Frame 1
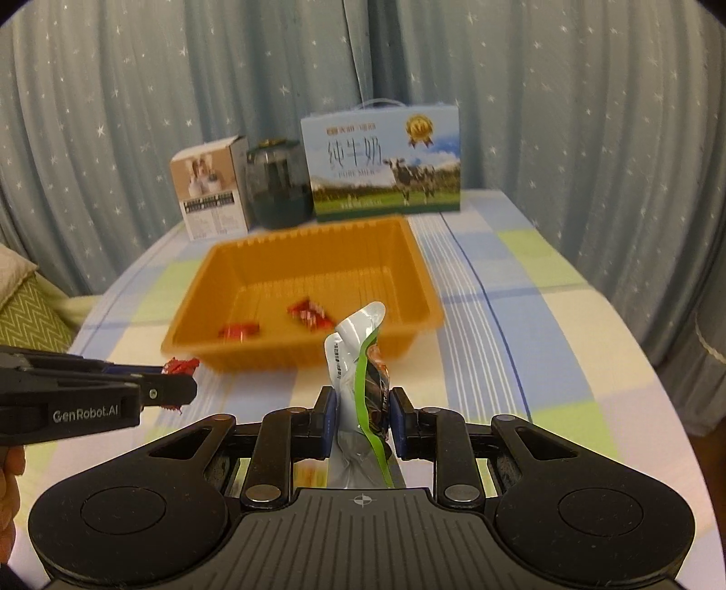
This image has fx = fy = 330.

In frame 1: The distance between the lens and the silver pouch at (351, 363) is 137 mm.
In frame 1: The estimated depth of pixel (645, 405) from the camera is 241 mm.
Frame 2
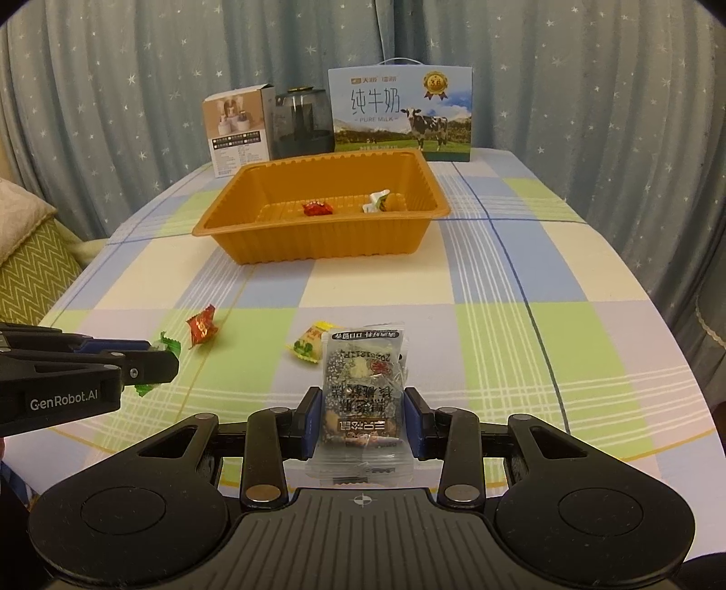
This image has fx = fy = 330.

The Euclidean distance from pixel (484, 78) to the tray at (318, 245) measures 680 mm.
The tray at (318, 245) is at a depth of 357 mm.
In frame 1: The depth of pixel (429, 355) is 340 mm.
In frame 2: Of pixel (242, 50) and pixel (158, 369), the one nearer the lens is pixel (158, 369).
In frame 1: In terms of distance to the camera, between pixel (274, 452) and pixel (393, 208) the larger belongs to pixel (393, 208).
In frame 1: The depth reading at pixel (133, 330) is 423 mm.
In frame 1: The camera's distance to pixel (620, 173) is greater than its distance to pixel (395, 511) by 680 mm.
